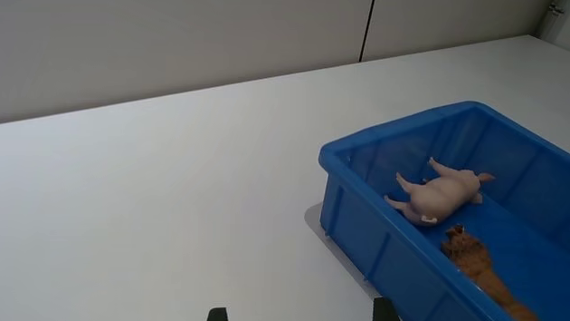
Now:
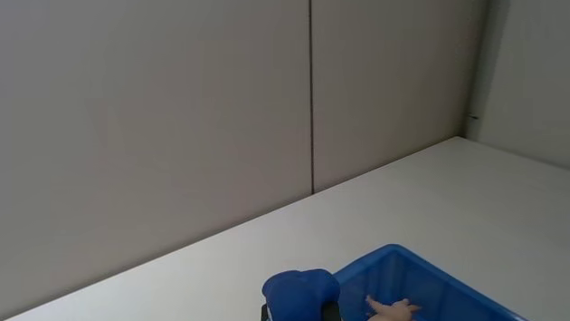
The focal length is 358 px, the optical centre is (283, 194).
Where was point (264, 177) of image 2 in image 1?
[312, 23]
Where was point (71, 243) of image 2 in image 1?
[78, 47]
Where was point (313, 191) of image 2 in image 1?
[361, 59]
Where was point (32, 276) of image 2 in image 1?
[28, 78]
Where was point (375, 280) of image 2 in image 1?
[444, 140]
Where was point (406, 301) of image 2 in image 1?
[473, 172]
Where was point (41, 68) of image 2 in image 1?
out of view
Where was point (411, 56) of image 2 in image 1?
out of view
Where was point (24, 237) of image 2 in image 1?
[18, 20]
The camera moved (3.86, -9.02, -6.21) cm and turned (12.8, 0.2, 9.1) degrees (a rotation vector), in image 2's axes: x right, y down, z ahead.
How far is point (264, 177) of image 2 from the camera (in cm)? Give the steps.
In image 1: (312, 23)
Lens distortion: small
Without the rotation = (312, 23) rotated by (-12.8, -0.2, -9.1) degrees = (289, 111)
Disparity in y = 111 - 177 = -66 px
Pixels from centre = 111 - 194 = -83 px
Depth = (focal length * move down - pixels from centre * move ahead) / disparity = (358 * (-9.02) - (-83) * (-6.21)) / (-66) = (-3229.16 - 515.43) / (-66) = -3744.59 / (-66) = 56.7 cm
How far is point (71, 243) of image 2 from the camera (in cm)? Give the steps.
In image 1: (78, 47)
Lens distortion: small
Without the rotation = (78, 47) rotated by (-12.8, -0.2, -9.1) degrees = (74, 165)
Disparity in y = 165 - 243 = -78 px
Pixels from centre = 165 - 194 = -29 px
Depth = (focal length * move down - pixels from centre * move ahead) / disparity = (358 * (-9.02) - (-29) * (-6.21)) / (-78) = (-3229.16 - 180.09) / (-78) = -3409.25 / (-78) = 43.7 cm
